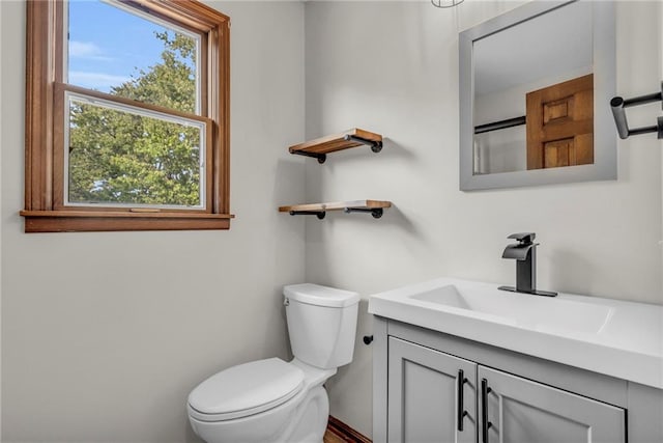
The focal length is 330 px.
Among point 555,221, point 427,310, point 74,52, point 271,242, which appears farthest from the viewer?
point 271,242

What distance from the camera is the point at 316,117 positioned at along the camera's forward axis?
2.00 meters

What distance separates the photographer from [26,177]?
116cm

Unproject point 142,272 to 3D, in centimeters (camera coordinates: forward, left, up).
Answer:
(142, 81, -22)

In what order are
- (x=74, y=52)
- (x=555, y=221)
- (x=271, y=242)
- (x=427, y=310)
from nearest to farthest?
(x=427, y=310)
(x=555, y=221)
(x=74, y=52)
(x=271, y=242)

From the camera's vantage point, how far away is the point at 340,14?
6.03 feet

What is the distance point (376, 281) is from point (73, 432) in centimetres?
136

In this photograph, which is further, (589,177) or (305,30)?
(305,30)

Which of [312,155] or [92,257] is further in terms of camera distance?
[312,155]

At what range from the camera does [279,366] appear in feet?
5.17

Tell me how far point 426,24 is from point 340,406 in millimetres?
1970

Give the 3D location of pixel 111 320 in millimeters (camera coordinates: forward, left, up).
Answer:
(1342, 894, -400)

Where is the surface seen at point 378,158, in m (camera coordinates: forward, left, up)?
(1.65, -0.24, 0.32)

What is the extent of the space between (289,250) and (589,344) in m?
1.54

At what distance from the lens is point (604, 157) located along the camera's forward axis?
39.9 inches

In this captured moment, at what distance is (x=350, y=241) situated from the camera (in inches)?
70.2

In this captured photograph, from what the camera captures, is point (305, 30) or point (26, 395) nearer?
point (26, 395)

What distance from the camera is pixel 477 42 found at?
1.31 m

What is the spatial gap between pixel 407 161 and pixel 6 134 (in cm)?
151

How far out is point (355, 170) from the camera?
176 centimetres

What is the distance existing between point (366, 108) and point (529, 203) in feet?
3.02

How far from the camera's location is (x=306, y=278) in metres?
2.05

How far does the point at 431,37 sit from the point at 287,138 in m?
0.93
